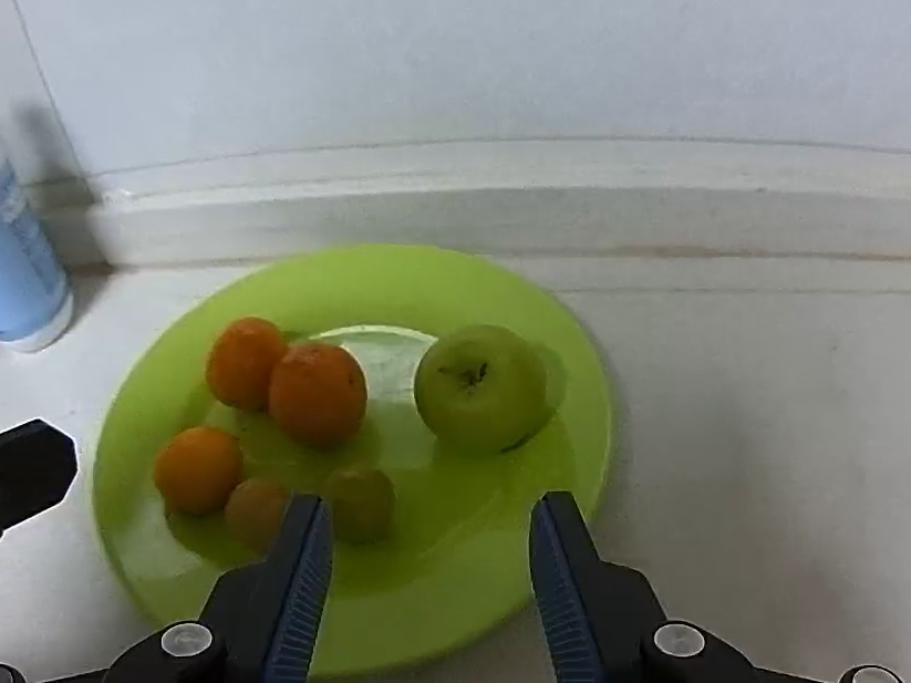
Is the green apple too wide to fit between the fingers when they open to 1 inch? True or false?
true
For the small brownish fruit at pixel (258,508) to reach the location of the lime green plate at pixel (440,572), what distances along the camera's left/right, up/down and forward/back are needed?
2.6 inches right; 0.8 inches down; 0.4 inches back
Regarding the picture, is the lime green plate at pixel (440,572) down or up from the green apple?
down
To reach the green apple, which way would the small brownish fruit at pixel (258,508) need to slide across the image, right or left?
right
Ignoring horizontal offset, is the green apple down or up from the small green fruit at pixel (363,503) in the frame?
up
